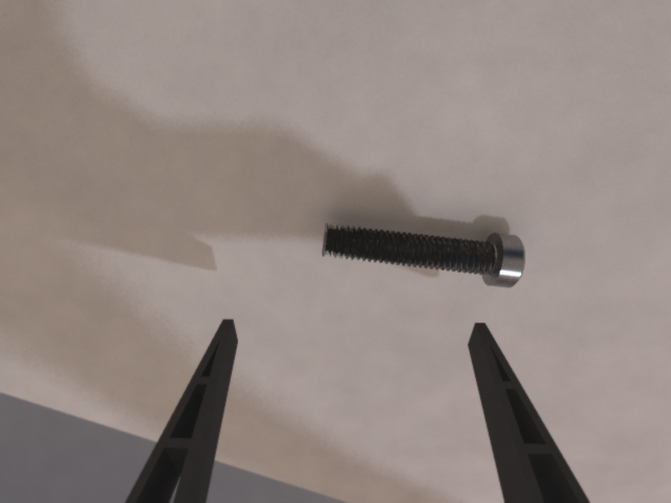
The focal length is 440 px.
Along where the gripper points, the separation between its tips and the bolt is 15 mm.
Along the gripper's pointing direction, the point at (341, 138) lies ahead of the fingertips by 29 mm.
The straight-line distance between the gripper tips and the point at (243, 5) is 103 mm.
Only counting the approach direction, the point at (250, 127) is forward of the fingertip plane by 29 mm.
